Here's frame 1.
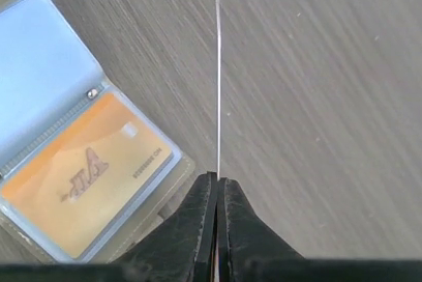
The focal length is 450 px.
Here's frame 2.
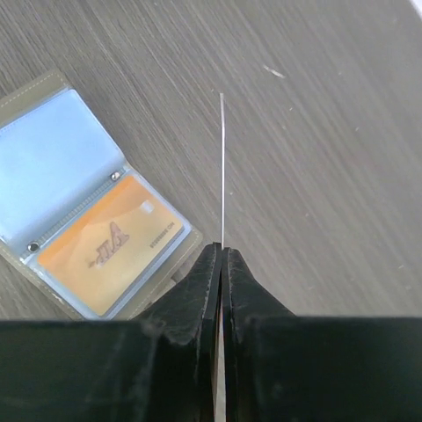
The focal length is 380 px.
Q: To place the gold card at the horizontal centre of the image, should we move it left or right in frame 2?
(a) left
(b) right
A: (b) right
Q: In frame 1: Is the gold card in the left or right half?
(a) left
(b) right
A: (a) left
